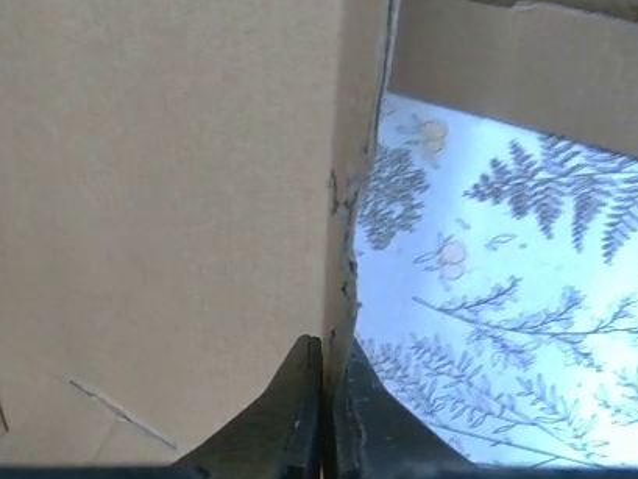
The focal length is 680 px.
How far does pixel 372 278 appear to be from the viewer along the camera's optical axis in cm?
28.6

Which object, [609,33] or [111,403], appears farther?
[111,403]

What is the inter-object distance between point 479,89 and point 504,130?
2.2 centimetres

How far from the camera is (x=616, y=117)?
0.266 m

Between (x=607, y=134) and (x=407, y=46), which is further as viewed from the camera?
(x=407, y=46)

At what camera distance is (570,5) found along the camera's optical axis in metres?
0.243

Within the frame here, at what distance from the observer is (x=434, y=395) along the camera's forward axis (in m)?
0.263

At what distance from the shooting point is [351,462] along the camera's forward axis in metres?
0.079

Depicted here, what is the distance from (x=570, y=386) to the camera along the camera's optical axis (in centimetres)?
25.4

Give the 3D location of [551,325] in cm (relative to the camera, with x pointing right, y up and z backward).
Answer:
(9.2, -3.4, -26.4)

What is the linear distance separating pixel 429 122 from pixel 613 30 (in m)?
0.092

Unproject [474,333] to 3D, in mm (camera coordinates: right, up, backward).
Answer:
(63, -38, -269)

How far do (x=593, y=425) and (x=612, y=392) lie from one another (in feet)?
0.048

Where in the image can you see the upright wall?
(133,120)

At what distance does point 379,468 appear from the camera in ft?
0.249

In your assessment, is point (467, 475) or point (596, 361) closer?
point (467, 475)

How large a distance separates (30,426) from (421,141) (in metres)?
0.211

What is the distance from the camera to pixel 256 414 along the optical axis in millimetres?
97
